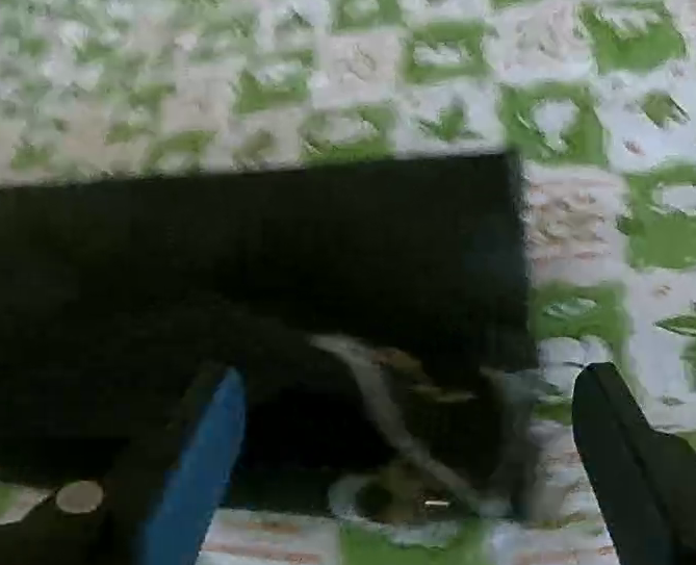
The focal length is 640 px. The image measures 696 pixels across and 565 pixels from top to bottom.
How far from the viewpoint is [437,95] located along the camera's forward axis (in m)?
0.247

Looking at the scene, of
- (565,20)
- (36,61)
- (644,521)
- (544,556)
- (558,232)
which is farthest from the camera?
(36,61)

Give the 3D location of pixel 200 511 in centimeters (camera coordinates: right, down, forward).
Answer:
(-2.3, 3.6, 9.4)

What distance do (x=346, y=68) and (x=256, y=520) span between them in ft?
0.640

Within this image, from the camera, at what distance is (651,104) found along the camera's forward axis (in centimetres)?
20.8

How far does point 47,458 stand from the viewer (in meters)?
0.200

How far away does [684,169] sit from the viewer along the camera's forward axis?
19.1 cm

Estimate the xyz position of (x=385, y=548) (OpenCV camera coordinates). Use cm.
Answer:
(0.8, 6.8, 15.3)

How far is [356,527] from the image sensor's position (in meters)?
0.158

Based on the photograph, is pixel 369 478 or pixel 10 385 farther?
pixel 10 385

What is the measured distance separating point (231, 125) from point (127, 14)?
198mm

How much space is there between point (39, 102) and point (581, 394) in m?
0.385

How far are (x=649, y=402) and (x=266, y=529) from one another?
107mm

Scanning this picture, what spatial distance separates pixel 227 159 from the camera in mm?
264

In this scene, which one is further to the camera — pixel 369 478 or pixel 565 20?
pixel 565 20

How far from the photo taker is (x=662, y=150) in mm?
198

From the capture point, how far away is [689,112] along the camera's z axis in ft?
0.660

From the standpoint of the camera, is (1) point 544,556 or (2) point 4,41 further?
(2) point 4,41

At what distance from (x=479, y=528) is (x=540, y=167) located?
0.124 metres

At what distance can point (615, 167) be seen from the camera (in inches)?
7.93

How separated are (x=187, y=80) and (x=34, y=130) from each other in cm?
11.9

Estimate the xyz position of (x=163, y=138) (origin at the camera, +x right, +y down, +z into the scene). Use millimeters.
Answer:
(-89, -66, 292)

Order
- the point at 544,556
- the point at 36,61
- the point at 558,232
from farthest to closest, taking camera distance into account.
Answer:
1. the point at 36,61
2. the point at 558,232
3. the point at 544,556
